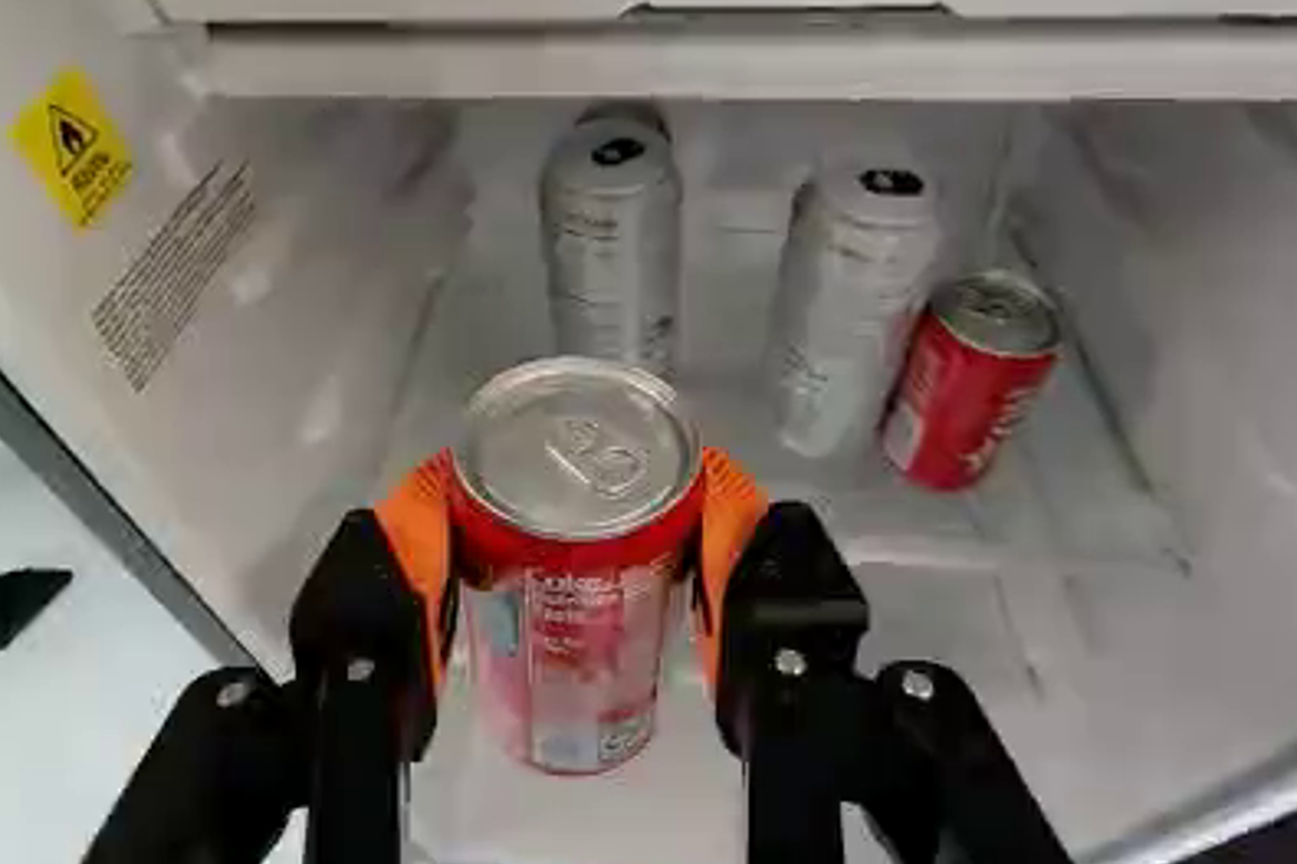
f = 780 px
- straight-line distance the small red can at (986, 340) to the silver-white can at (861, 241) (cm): 7.6
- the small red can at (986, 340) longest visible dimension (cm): 11.1
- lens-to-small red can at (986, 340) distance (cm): 33.6
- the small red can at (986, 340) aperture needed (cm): 5.7
